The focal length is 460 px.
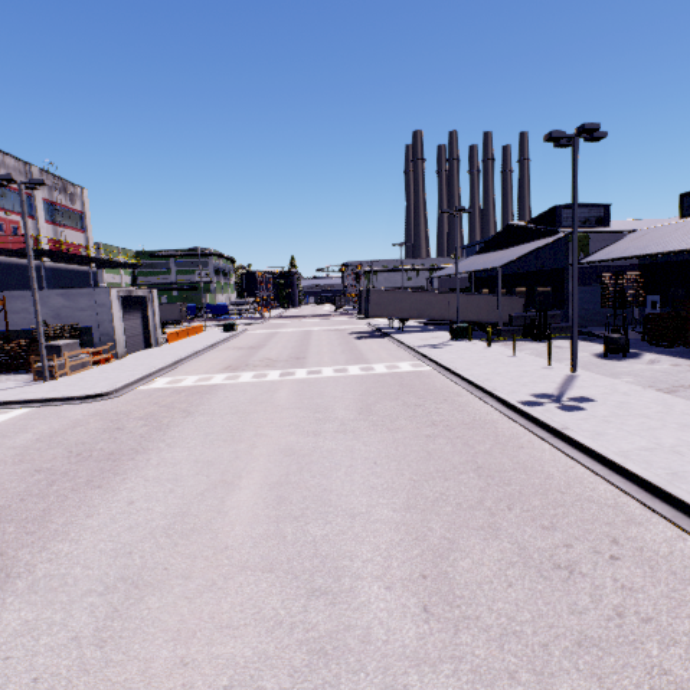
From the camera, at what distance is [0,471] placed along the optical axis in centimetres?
1248

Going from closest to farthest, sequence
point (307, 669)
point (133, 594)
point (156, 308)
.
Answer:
point (307, 669)
point (133, 594)
point (156, 308)

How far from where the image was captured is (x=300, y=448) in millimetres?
12541

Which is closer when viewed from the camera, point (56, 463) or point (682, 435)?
point (682, 435)

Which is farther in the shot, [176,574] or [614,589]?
[176,574]

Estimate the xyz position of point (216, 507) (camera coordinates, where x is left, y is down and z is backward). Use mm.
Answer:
(2475, 3218, -9350)

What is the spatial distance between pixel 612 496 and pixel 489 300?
121ft

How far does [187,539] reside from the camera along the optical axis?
26.9 ft

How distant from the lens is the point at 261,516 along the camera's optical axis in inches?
347

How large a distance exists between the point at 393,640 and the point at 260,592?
209 cm

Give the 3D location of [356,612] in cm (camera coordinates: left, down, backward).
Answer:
(-17, 345, -592)

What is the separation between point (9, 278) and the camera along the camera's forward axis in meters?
35.7

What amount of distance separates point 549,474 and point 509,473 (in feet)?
2.78

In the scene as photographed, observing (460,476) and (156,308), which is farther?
(156,308)

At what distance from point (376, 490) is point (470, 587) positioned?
3.52m

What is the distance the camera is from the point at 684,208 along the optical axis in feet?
112

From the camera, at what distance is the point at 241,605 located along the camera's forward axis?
630 cm

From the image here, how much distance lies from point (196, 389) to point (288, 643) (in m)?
17.5

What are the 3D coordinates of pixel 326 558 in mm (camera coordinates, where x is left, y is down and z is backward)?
(261, 3331, -7225)

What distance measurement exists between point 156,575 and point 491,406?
11445 mm

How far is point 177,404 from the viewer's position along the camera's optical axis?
751 inches

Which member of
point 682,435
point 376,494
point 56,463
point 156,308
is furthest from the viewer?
point 156,308

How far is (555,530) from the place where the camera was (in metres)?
7.38
